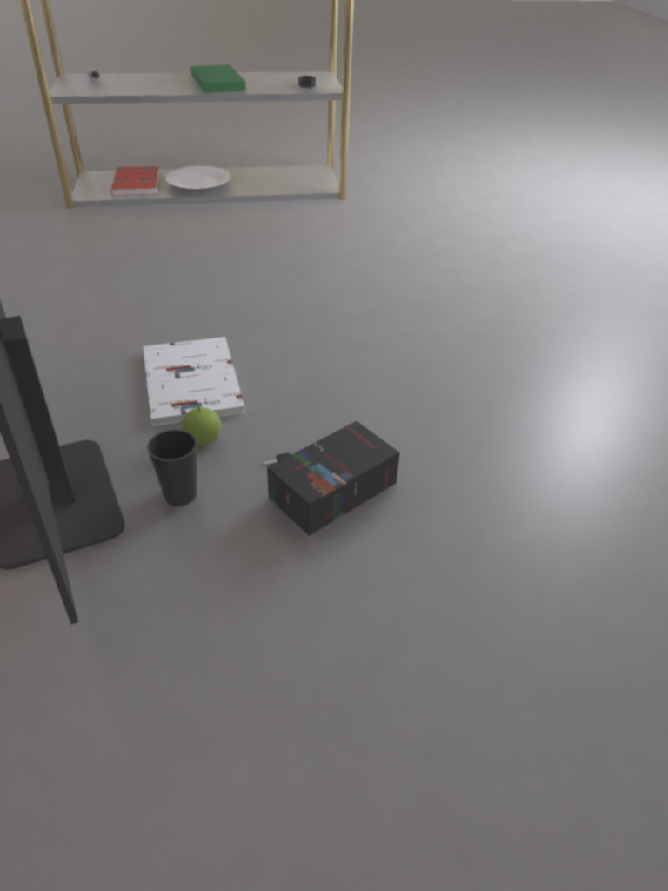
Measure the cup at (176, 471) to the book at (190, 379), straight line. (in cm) It's about 31 centimetres.
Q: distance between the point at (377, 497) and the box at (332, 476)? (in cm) They're about 10 centimetres apart.
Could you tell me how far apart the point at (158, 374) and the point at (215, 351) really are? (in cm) Roughly 12 centimetres.
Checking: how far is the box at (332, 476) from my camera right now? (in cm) Roughly 96 centimetres.
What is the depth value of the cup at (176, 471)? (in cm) 94 centimetres from the camera.
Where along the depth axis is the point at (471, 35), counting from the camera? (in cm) Depth: 373 centimetres.
